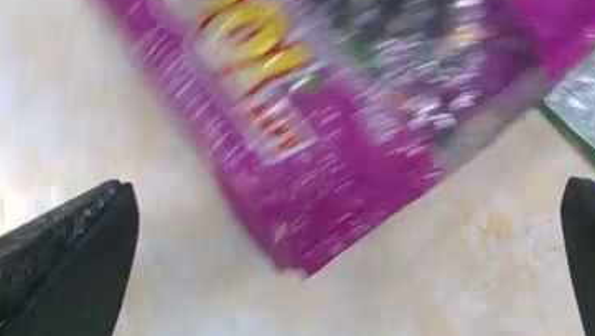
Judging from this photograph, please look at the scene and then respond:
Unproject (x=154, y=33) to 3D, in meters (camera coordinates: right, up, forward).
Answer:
(-0.042, 0.040, 0.214)

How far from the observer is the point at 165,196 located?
0.863 ft

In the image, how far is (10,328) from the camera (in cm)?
10.2

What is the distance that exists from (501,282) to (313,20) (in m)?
0.146

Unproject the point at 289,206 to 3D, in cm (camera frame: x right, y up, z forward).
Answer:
(-0.2, -1.1, 20.9)

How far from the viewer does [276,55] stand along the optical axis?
0.698 feet

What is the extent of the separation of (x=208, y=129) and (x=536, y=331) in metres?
0.171

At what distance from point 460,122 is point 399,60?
27mm

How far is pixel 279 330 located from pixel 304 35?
114 mm

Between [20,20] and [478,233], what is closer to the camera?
[20,20]

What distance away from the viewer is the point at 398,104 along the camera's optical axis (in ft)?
0.703

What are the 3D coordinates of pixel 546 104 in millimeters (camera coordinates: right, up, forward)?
(107, 27, 295)

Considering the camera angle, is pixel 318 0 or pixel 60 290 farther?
pixel 318 0

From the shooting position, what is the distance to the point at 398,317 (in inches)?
11.09

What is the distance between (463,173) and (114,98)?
14.1 centimetres

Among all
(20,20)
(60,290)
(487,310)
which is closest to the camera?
(60,290)

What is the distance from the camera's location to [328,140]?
8.30 inches

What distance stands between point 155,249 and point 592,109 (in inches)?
7.17

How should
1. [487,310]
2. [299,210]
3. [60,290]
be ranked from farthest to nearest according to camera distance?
1. [487,310]
2. [299,210]
3. [60,290]

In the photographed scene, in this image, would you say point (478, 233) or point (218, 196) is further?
point (478, 233)

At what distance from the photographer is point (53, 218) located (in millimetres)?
124

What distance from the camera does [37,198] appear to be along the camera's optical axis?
0.828ft

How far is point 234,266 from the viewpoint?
10.53 inches
